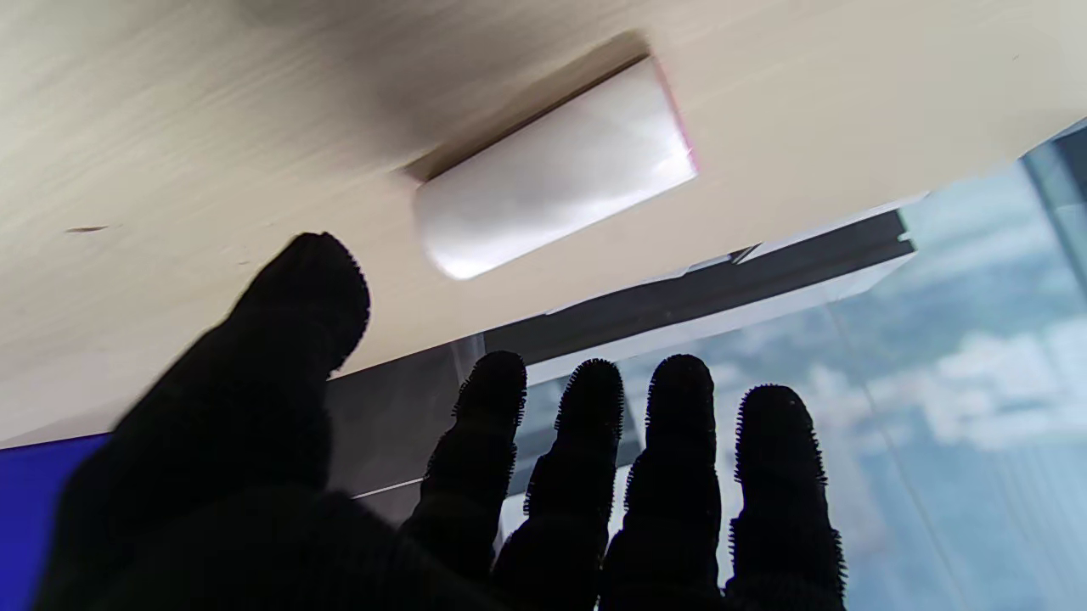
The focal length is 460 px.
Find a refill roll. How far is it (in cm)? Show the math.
Pixel: (556, 174)
Edge pixels: (422, 241), (676, 115)
Span in pixels = sqrt((676 - 422)^2 + (241 - 115)^2) = 284 px
Real span: about 10.1 cm
Depth = focal length * real span / span in pixels = 460 * 10.1 / 284 = 16.4 cm
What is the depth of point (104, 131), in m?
0.128
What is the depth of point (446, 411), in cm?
60.4
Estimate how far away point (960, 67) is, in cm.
22.7
